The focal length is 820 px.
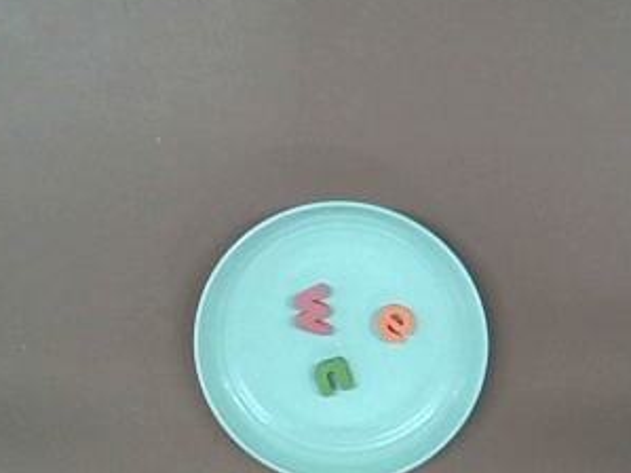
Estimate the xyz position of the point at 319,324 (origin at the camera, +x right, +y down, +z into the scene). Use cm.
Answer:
(0.4, 6.2, 57.1)

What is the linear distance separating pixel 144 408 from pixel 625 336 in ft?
1.142

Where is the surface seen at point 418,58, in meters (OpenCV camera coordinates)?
(0.069, -0.118, 0.546)

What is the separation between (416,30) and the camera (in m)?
0.544

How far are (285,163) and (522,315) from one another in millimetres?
195

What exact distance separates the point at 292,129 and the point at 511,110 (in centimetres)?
14.8

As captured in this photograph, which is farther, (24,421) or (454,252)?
(24,421)

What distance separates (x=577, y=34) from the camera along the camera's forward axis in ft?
1.748

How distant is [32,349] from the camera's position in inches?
23.71

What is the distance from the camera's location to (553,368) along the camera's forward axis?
56.3 centimetres

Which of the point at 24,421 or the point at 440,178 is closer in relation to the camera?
the point at 440,178

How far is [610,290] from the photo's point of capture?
1.809ft

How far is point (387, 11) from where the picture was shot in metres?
0.545

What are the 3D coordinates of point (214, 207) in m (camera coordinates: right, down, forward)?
(-0.069, -0.019, 0.574)

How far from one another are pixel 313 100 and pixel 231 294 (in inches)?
5.64

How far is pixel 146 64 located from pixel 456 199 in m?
0.228

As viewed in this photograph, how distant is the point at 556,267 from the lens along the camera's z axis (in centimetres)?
55.4

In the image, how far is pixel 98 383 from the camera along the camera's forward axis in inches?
23.63

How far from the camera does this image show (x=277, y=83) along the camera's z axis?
55.8cm

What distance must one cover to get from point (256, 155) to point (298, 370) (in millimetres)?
153
